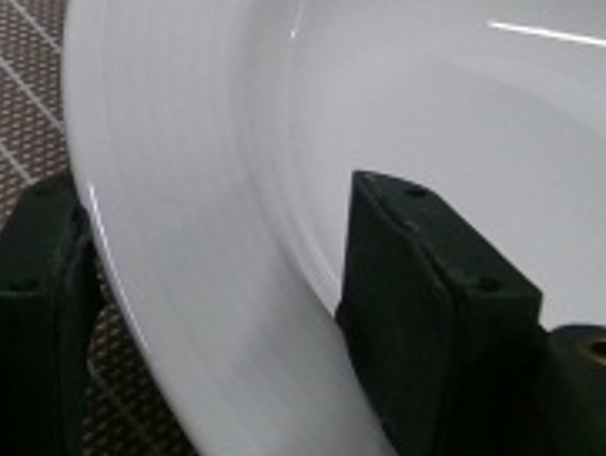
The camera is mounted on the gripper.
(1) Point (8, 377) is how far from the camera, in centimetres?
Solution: 7.0 cm
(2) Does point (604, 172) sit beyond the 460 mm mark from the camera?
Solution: no
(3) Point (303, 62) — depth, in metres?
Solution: 0.158 m
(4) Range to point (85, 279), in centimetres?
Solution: 8.2 cm
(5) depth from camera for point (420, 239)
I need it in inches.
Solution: 3.3 in
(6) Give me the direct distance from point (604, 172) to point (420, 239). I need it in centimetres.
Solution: 11.9 cm
